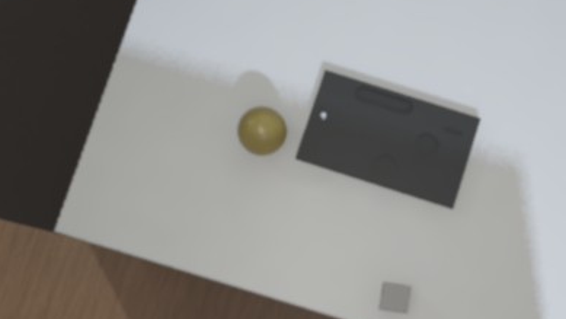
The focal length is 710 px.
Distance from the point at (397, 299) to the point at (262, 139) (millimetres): 231 mm
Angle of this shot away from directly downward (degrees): 13°
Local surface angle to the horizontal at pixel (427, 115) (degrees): 0°
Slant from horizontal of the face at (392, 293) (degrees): 0°
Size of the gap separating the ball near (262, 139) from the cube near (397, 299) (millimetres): 191 mm
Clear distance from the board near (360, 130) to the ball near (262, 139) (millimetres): 18 mm
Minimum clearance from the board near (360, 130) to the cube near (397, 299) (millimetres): 100 mm
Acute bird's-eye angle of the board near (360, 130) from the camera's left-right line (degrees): 19°
